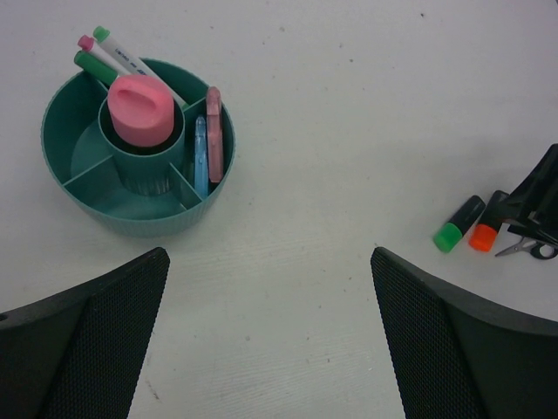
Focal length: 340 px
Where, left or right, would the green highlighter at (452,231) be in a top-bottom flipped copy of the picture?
Right.

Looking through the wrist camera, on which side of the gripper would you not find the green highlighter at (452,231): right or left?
Left.

